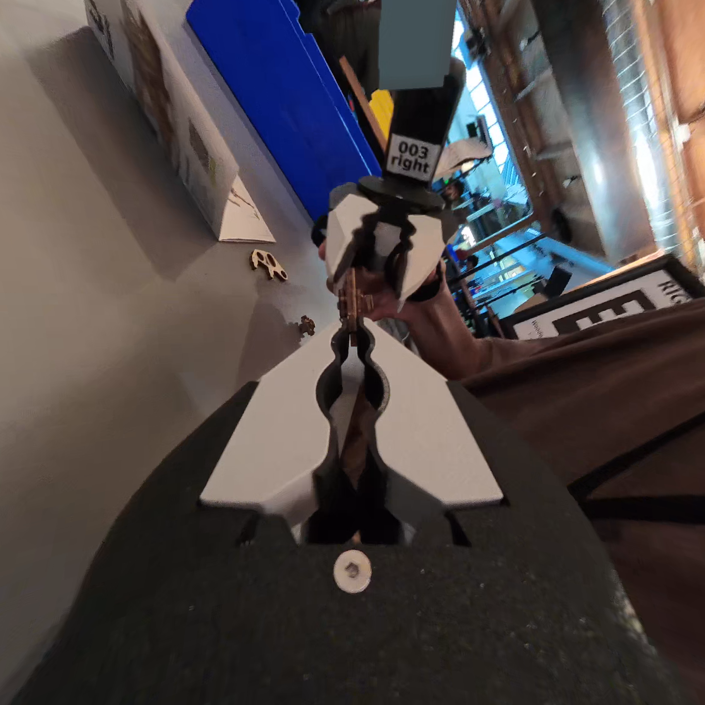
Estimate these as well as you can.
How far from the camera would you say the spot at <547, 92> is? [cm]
Maybe 478.0 cm.
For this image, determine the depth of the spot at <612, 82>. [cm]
Roughly 304.8 cm.
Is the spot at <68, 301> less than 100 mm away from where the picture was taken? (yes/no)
No.
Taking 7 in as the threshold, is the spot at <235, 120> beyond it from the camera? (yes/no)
Yes.
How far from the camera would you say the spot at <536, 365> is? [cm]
Its depth is about 33.0 cm.
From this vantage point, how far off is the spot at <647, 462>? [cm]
The spot at <647, 462> sits about 23.7 cm away.
